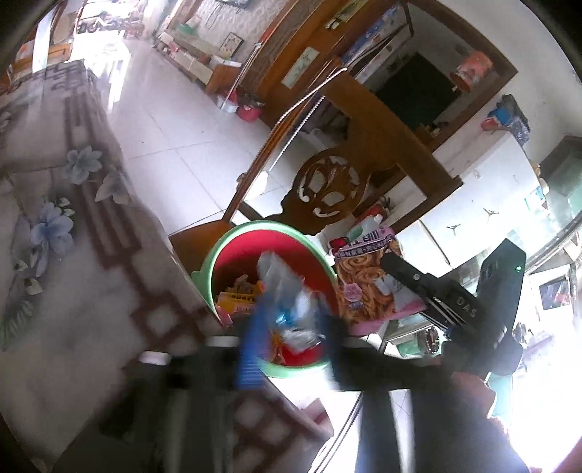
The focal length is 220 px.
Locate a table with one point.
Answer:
(72, 276)

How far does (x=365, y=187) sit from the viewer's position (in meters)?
0.480

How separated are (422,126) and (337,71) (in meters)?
2.408

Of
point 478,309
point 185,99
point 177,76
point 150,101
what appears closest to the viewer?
point 478,309

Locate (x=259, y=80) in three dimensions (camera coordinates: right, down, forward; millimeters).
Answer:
(-319, -1631, 1777)

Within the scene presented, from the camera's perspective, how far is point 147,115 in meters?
1.228

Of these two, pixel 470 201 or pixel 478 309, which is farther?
pixel 470 201

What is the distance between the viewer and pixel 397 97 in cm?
258.6

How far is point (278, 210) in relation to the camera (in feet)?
4.763

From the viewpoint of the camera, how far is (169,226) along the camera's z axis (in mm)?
961

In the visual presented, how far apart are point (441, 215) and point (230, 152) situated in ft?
4.811

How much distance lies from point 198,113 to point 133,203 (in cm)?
187.0

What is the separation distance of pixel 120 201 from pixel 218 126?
1.774 m

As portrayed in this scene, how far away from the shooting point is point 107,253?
5.51 inches

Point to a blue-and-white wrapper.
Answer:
(287, 298)

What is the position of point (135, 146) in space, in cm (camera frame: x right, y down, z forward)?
(-97.2, -61.3, 104.9)

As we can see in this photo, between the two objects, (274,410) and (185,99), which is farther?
(185,99)

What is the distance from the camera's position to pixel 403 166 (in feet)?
1.400

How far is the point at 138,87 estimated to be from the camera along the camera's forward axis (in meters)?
1.325
